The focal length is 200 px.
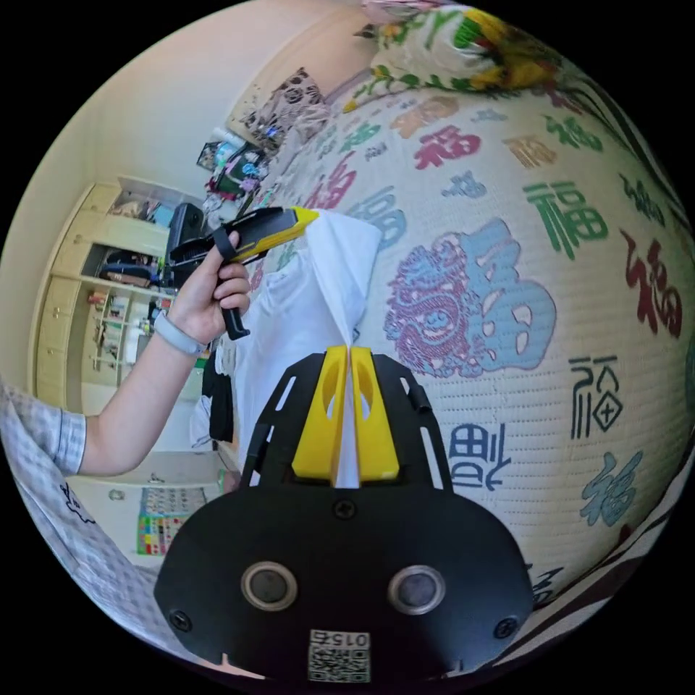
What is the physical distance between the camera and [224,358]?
81.4cm

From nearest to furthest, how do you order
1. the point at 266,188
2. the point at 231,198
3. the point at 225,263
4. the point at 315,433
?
the point at 315,433, the point at 225,263, the point at 266,188, the point at 231,198

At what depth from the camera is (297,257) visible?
429 millimetres

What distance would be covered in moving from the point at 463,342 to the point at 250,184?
2063mm

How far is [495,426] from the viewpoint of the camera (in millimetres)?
150

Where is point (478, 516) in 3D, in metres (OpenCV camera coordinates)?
(0.037, 0.046, 0.039)

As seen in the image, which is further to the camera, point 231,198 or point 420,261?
point 231,198

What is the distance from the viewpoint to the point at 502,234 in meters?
0.16

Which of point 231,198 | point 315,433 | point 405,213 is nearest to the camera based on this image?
point 315,433

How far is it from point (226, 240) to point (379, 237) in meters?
0.20

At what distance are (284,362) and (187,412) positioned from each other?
3055mm

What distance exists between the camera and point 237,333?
0.24 meters

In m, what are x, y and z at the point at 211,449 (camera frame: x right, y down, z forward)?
(-2.263, 1.560, 2.646)

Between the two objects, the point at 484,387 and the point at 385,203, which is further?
the point at 385,203

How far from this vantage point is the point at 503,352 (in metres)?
0.15

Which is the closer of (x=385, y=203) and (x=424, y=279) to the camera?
(x=424, y=279)

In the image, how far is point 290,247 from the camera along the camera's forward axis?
1.573 ft

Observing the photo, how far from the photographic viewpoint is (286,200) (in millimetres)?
638

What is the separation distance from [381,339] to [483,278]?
0.447 ft

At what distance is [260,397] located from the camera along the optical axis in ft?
1.53

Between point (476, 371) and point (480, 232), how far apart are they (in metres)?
0.15

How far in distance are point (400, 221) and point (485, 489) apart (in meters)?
0.34

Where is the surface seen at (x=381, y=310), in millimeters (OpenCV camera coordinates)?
(40, -55, 252)
